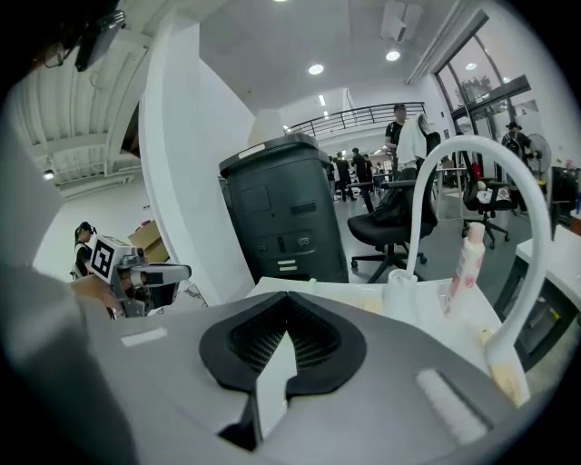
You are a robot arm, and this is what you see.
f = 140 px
> Estimate depth: the dark grey bin @ x=283, y=218. Answer in inches.
25.4
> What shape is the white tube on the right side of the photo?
It is bent into a tall arch, like an upside-down U.
> How far from the camera would you say point x=262, y=167 is, in inches?
23.4
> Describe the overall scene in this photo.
This is a wide, fisheye view of a bright indoor workspace with white walls, large windows and a railing along an upper level. A large dark bin, office chairs and a white table with a bottle on it are nearby, with a black and grey gripper in the foreground. Several people in dark clothes are in the background.
